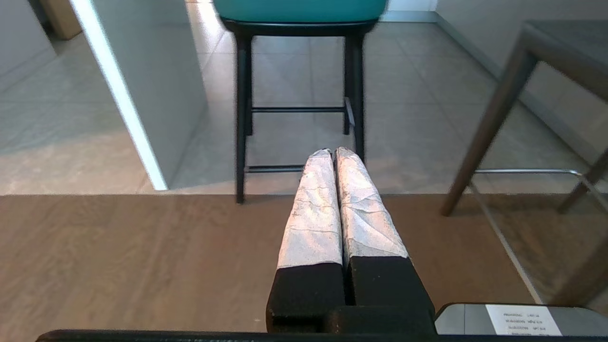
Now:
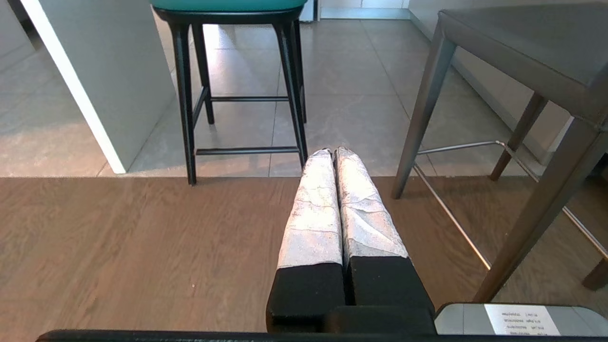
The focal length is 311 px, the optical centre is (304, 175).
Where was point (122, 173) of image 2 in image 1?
[164, 189]
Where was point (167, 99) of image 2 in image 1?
[200, 108]
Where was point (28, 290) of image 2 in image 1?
[80, 324]
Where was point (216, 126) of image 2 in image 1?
[254, 137]
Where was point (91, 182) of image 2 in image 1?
[132, 200]
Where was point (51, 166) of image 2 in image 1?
[87, 183]
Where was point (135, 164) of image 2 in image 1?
[175, 179]
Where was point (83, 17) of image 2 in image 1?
[133, 26]
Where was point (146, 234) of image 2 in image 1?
[198, 260]
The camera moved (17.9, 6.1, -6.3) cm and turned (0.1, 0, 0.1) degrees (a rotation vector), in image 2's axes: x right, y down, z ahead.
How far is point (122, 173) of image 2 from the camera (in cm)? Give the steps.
Match in image 1: (164, 189)
Lens distortion: small
With the camera's turn undone = (164, 189) rotated by (-0.1, 0, -0.1) degrees = (164, 190)
Shift in x = 164 - 122 = 42 px
Pixels from centre = 164 - 304 = -140 px
Depth = (focal length · move right - pixels from centre · move ahead) / shift = (311 · 17.9 - (-140) · (-6.3)) / 42 = (5566.9 - 882) / 42 = 4684.9 / 42 = 111.5 cm
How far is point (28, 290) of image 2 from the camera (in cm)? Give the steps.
Match in image 1: (80, 324)
Lens distortion: small
With the camera's turn undone = (80, 324) rotated by (-0.1, 0, -0.1) degrees = (80, 325)
Shift in x = 80 - 28 = 52 px
Pixels from centre = 80 - 304 = -224 px
Depth = (focal length · move right - pixels from centre · move ahead) / shift = (311 · 17.9 - (-224) · (-6.3)) / 52 = (5566.9 - 1411.2) / 52 = 4155.7 / 52 = 79.9 cm
